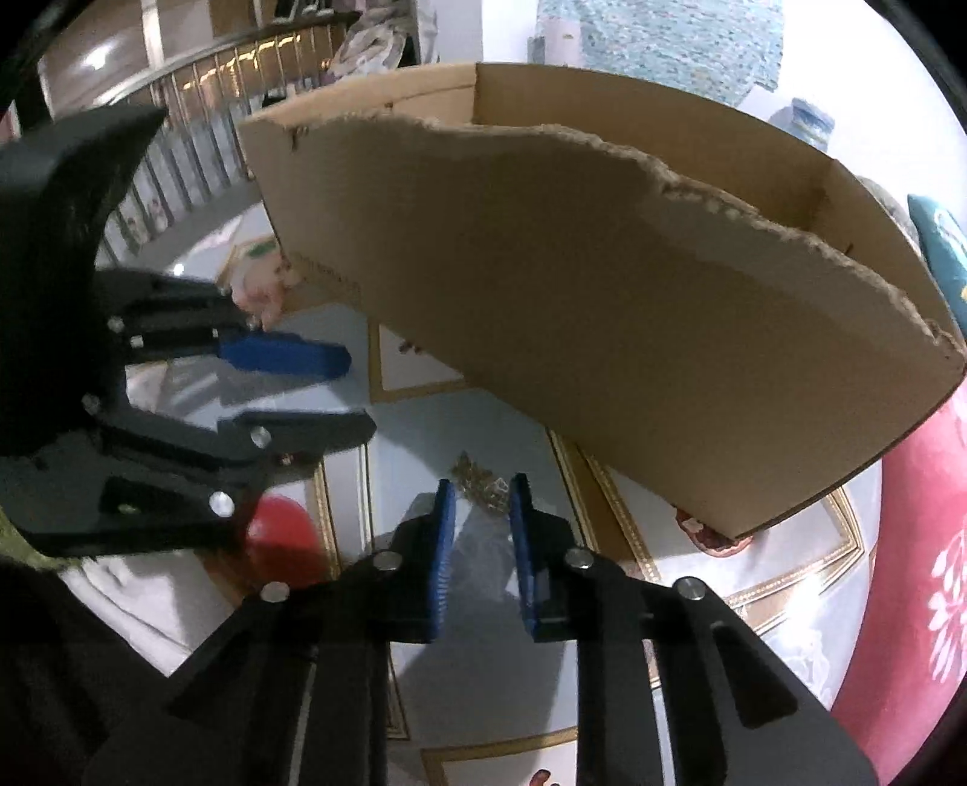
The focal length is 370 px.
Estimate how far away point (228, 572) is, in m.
0.12
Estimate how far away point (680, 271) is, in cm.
6.5
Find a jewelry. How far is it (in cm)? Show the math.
Position in the image: (481, 481)
Edge pixels: (471, 502), (492, 472)
Size in pixels = √((492 - 471)² + (502 - 472)²) = 37 px
True size ≈ 1.4 cm
Depth = focal length × true size / size in pixels = 370 × 1.4 / 37 = 14.0 cm
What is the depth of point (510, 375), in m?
0.14
